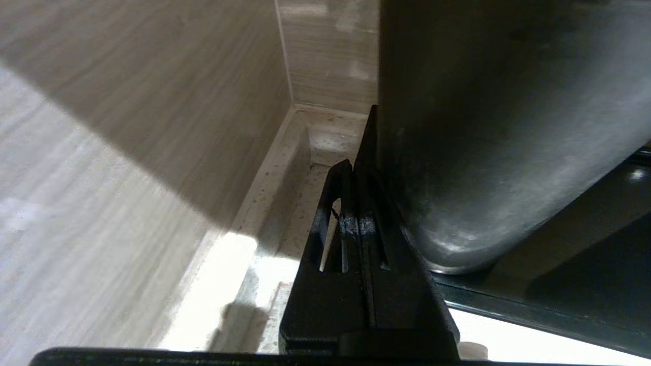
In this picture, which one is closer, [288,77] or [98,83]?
[98,83]

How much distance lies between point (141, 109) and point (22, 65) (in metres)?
0.033

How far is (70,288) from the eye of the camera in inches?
3.56

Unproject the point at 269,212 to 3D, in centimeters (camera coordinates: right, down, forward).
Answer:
(-3.3, 1.3, 18.9)

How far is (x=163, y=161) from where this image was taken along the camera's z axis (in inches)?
4.58

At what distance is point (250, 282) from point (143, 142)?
0.097 m

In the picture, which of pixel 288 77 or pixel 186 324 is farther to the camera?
pixel 288 77

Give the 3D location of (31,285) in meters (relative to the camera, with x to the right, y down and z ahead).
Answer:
(-0.073, 0.023, 0.080)

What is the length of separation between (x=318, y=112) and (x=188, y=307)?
14.5 cm

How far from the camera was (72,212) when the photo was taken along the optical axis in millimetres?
87

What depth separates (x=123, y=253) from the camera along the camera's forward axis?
0.348ft

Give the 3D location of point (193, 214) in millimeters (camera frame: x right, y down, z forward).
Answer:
(-56, 10, 140)

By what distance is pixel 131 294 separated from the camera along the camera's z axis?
0.112m

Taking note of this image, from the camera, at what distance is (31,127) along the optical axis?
0.244 feet

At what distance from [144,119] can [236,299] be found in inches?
3.82

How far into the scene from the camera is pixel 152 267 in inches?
4.73

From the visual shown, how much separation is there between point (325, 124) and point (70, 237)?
0.164 metres

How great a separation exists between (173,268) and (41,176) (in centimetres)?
6.4

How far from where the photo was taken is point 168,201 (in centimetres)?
12.3

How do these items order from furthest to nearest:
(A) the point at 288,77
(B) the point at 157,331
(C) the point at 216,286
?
(A) the point at 288,77
(C) the point at 216,286
(B) the point at 157,331

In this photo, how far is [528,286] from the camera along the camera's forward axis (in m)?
0.134

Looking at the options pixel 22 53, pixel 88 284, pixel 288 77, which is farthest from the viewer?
pixel 288 77

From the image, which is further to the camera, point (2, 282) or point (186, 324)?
point (186, 324)
